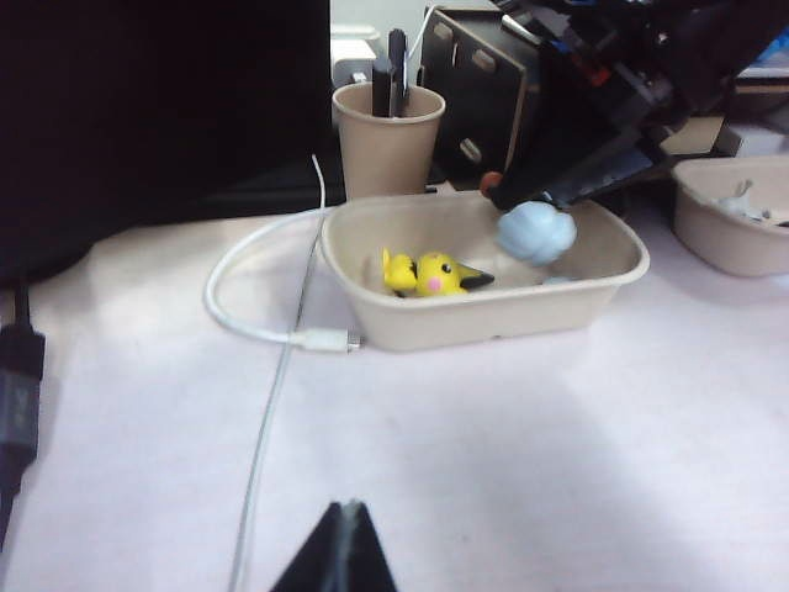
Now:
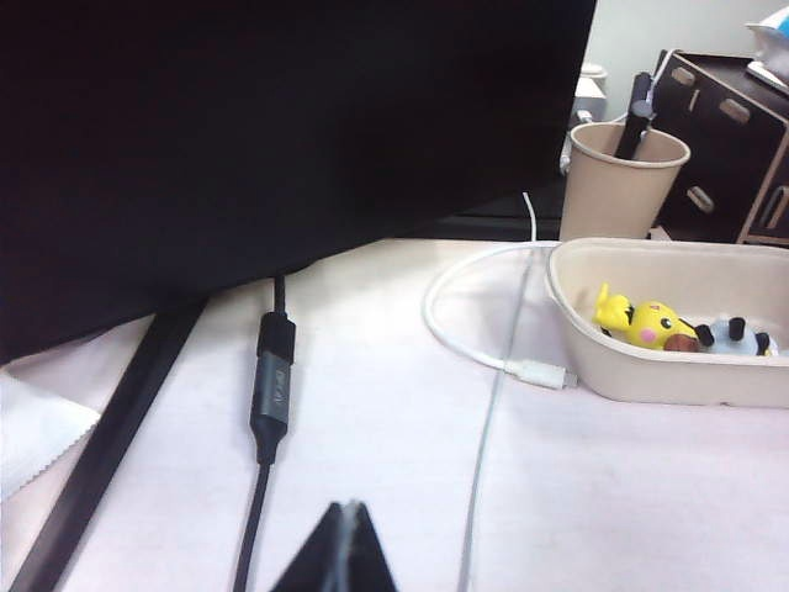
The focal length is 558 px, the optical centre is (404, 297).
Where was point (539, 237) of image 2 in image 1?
[328, 203]
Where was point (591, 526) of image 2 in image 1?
[371, 478]
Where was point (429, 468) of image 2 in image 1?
[206, 459]
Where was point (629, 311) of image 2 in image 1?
[408, 265]
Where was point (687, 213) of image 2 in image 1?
[461, 165]
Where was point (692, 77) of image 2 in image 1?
[450, 31]
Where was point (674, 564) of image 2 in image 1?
[448, 496]
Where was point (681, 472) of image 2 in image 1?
[456, 409]
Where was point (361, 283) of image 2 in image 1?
[134, 277]
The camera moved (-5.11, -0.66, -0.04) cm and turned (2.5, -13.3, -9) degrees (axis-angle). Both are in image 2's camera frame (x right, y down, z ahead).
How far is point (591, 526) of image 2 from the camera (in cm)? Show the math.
Match in image 1: (371, 478)
Lens distortion: small
Corrected for the turn = (371, 478) rotated by (-2.5, 13.3, 9) degrees = (471, 509)
Disparity in x = 471 - 591 = -120 px
Pixels from centre = 471 - 404 = 67 px
Depth = (focal length * move right - pixels from centre * move ahead) / disparity = (558 * (-5.11) - 67 * (-0.04)) / (-120) = (-2851.38 - (-2.68)) / (-120) = -2848.7 / (-120) = 23.7 cm
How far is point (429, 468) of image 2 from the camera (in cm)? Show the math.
Match in image 1: (206, 459)
Lens distortion: small
Corrected for the turn = (206, 459) rotated by (-2.5, 13.3, 9) degrees = (318, 454)
Disparity in x = 318 - 429 = -111 px
Pixels from centre = 318 - 404 = -86 px
Depth = (focal length * move right - pixels from centre * move ahead) / disparity = (558 * (-5.11) - (-86) * (-0.04)) / (-111) = (-2851.38 - 3.44) / (-111) = -2854.82 / (-111) = 25.7 cm
